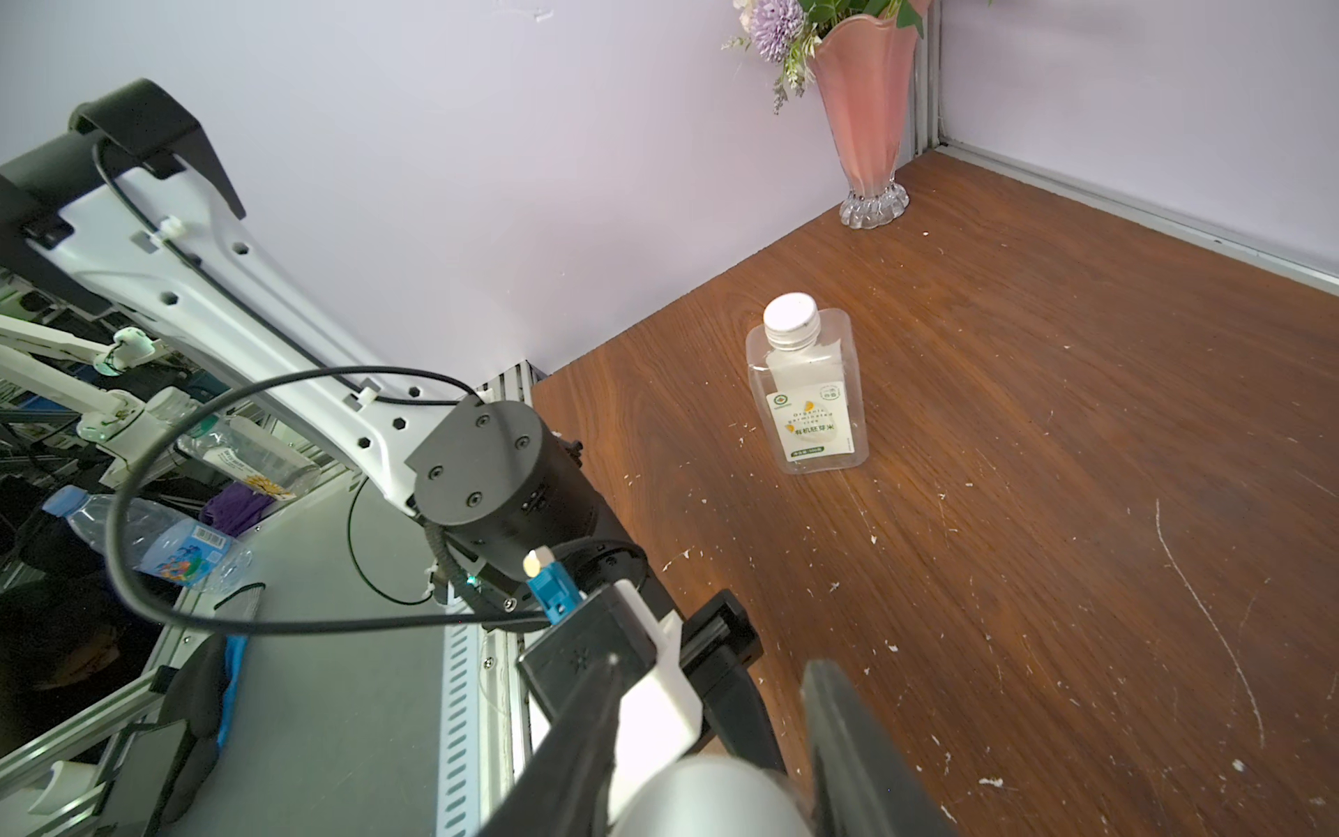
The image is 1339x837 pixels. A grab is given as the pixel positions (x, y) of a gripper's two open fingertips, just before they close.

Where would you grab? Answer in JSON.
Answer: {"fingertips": [[741, 363], [860, 329]]}

